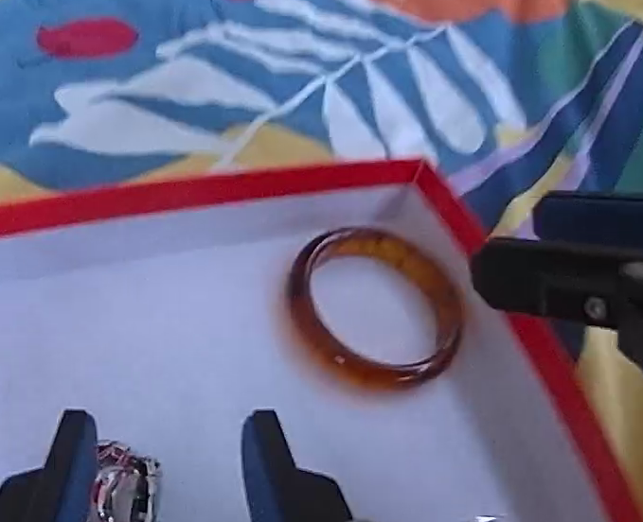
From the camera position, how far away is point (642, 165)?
1.196 ft

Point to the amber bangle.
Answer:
[378, 321]

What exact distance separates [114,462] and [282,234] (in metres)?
0.121

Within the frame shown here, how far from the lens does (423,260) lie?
0.841 feet

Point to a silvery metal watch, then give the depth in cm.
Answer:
[122,504], 15.3 cm

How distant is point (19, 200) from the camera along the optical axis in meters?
0.174

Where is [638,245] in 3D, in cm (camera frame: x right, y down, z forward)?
(9.4, -0.5, 15.3)

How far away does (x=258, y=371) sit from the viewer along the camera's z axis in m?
0.207

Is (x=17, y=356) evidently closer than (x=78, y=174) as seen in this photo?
Yes

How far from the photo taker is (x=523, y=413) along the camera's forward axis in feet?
0.726

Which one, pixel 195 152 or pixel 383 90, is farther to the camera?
pixel 383 90

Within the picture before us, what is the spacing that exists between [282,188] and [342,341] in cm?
6.6

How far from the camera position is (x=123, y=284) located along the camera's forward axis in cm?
21.0

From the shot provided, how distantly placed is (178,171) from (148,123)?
32 millimetres

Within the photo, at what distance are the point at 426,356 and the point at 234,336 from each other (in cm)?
8.0

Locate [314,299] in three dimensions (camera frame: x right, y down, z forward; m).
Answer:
(-0.003, 0.015, 0.235)

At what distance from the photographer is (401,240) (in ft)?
0.844

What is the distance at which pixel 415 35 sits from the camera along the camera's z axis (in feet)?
1.388

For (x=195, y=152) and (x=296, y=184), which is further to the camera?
(x=195, y=152)
